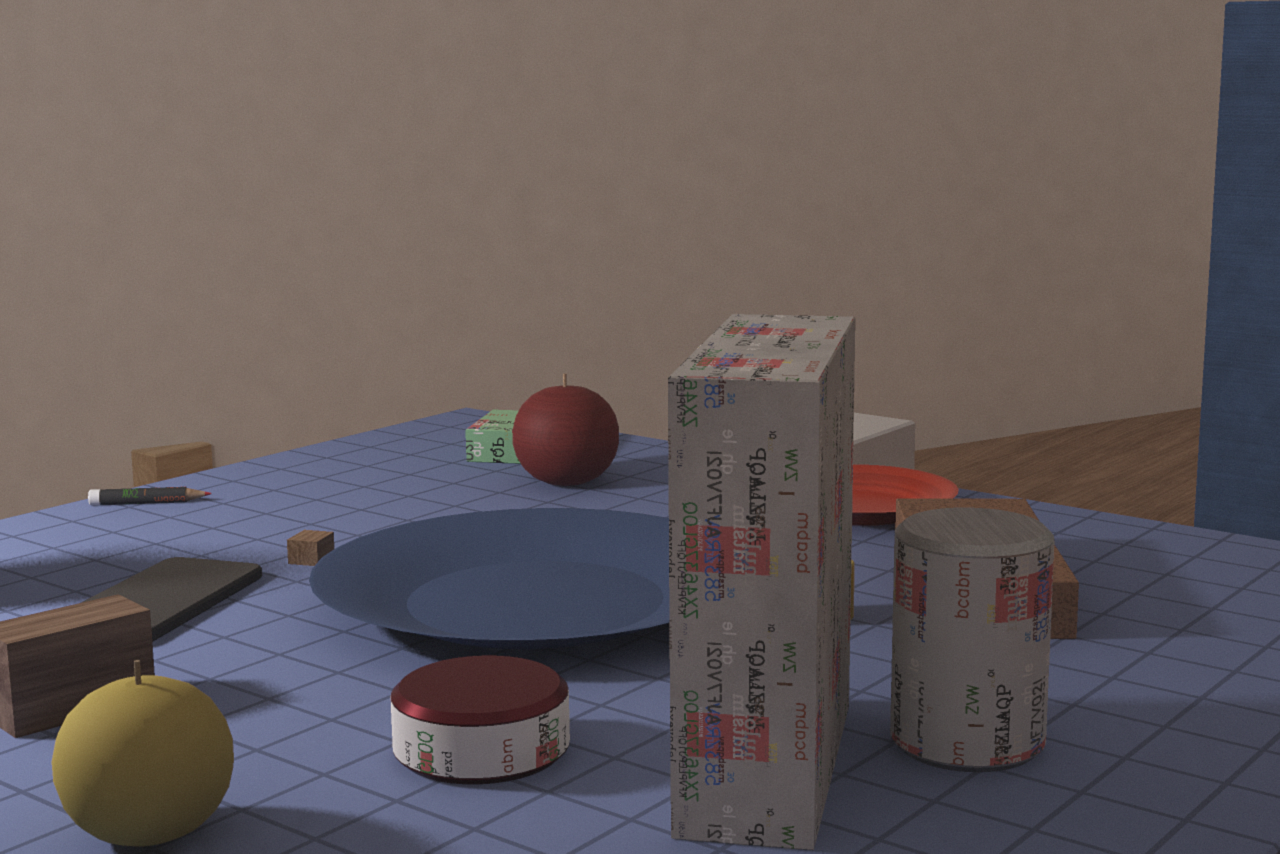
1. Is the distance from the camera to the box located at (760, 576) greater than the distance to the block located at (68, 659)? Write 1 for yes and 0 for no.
0
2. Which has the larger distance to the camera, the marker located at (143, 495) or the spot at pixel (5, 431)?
spot at pixel (5, 431)
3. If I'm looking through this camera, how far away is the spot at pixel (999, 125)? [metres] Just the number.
4.39
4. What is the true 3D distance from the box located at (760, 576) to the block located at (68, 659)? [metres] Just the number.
0.38
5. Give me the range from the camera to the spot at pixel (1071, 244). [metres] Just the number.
4.58
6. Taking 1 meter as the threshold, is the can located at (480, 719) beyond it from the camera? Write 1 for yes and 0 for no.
0
